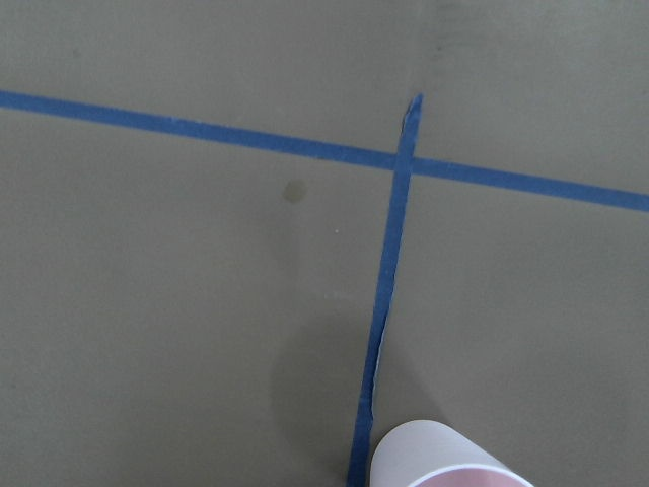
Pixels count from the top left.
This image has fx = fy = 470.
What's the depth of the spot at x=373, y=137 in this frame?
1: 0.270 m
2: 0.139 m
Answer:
1
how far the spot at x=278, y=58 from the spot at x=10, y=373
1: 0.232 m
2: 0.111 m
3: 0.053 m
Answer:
1
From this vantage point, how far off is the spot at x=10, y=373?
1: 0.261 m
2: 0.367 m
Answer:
1
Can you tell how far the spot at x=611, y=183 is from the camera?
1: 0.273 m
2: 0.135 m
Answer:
1
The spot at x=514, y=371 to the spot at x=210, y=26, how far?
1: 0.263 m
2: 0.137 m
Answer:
1
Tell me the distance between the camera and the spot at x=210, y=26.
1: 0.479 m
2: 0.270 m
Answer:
2
